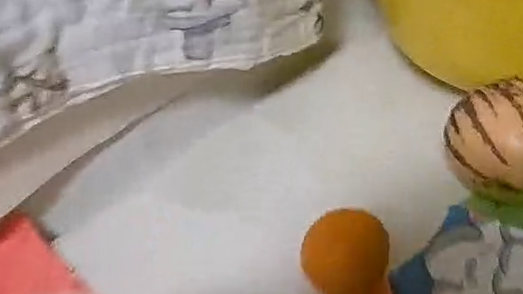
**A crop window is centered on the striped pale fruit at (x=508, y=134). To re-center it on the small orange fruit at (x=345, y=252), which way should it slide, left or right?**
left

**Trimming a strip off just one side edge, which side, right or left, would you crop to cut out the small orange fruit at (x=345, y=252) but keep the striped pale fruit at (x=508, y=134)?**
left

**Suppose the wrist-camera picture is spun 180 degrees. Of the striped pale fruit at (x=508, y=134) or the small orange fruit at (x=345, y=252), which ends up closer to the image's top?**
the small orange fruit

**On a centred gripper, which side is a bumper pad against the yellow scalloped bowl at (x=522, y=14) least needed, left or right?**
left

